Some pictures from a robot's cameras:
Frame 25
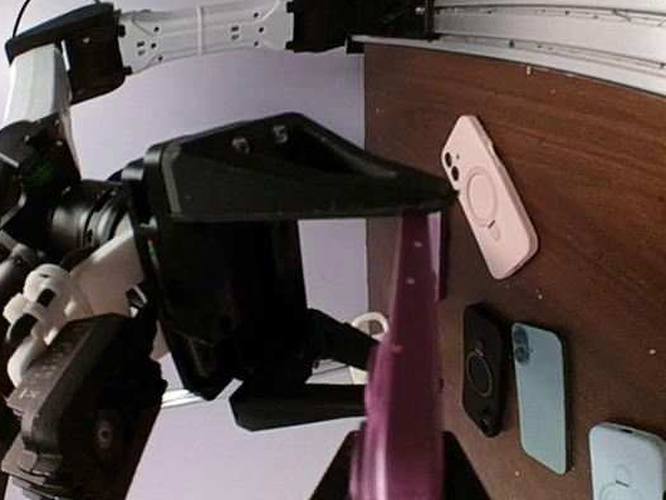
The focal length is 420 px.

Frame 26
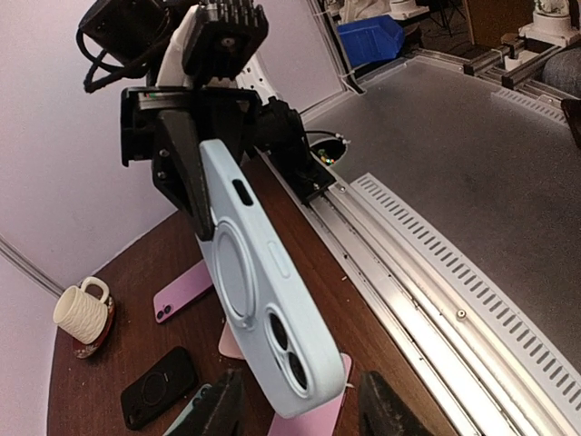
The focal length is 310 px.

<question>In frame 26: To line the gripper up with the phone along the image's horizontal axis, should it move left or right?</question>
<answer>left</answer>
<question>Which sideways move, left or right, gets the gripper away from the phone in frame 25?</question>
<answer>left</answer>
